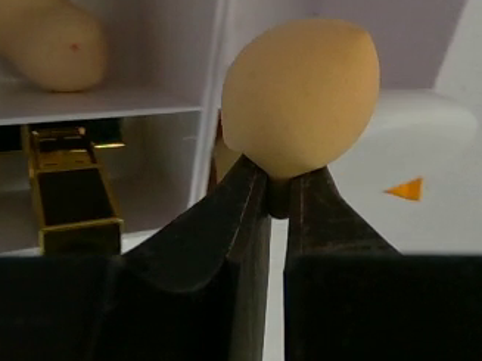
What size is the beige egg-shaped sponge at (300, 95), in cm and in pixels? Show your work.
True size ≈ 3.2 cm
Edge pixels: (300, 21), (300, 174)
Size in pixels = 174 − 21 = 153 px
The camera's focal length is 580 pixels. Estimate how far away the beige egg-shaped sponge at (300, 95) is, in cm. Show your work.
Depth = focal length × true size ÷ size in pixels = 580 × 3.2 ÷ 153 = 12.1 cm
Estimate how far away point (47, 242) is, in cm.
16.3
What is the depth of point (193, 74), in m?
0.19
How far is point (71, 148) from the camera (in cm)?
21.2
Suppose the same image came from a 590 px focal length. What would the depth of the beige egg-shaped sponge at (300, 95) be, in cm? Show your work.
Depth = focal length × true size ÷ size in pixels = 590 × 3.2 ÷ 153 = 12.3 cm
